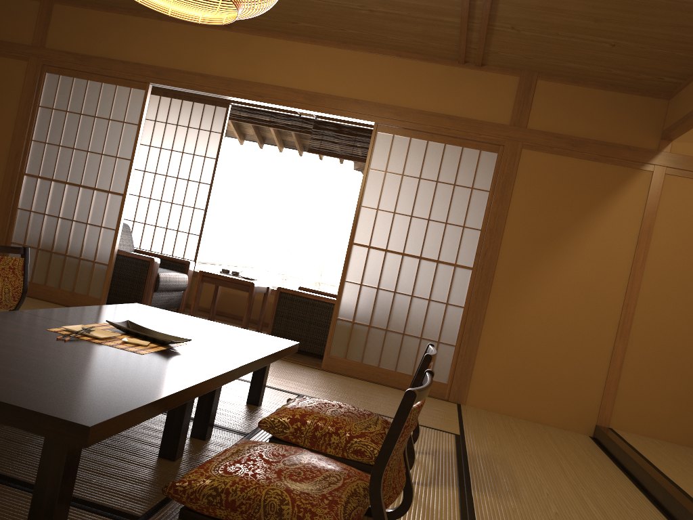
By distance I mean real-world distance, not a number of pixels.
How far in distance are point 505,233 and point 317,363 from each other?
179 centimetres

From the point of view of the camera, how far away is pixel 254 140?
832cm

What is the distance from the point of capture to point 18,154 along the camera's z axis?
5074mm

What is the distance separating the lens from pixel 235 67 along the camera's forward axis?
479 cm

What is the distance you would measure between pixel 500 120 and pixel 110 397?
3640mm

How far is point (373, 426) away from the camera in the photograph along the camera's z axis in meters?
2.71

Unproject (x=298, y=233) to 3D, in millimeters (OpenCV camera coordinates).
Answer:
(-1007, -818, 12668)

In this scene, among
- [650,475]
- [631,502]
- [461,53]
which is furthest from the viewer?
[461,53]

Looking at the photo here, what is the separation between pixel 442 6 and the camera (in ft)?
12.0

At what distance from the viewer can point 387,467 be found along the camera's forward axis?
5.61 ft

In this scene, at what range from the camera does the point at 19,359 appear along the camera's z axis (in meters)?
1.78

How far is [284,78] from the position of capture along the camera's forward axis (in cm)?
472

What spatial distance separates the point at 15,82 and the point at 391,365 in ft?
16.7

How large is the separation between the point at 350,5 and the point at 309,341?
2581mm

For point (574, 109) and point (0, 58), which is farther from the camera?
point (0, 58)

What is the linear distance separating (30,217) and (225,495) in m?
4.23

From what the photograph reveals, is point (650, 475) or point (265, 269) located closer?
point (650, 475)

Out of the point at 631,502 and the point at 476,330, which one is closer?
the point at 631,502

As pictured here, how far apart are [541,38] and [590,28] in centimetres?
34

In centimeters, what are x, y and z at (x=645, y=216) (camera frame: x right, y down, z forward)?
(212, -39, 425)

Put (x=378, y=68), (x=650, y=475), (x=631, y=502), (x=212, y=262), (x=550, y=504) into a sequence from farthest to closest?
(x=212, y=262) → (x=378, y=68) → (x=650, y=475) → (x=631, y=502) → (x=550, y=504)

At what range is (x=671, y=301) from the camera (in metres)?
4.23

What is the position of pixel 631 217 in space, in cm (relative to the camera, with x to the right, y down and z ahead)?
(203, -39, 428)
